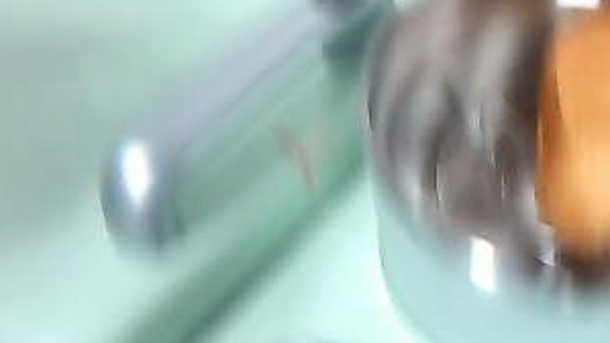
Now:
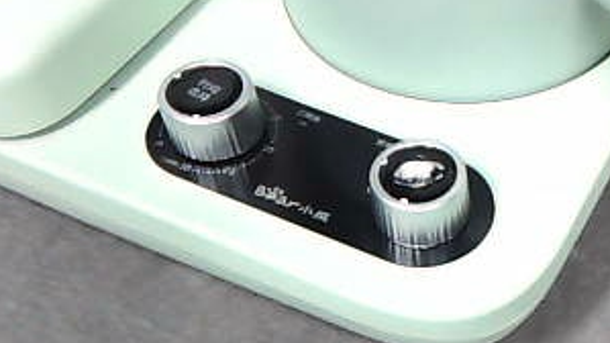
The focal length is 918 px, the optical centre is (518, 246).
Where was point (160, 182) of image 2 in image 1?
out of view
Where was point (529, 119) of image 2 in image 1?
out of view
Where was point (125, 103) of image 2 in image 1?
out of view
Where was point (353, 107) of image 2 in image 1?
out of view
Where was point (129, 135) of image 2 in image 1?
out of view
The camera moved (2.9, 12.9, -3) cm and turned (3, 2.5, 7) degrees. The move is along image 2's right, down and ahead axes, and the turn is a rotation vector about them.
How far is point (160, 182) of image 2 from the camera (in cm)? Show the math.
Same point in image 1: out of view, so can't triangulate
Depth ≈ 32.6 cm
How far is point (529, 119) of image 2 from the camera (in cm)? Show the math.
Same point in image 1: out of view, so can't triangulate
Depth ≈ 35.1 cm
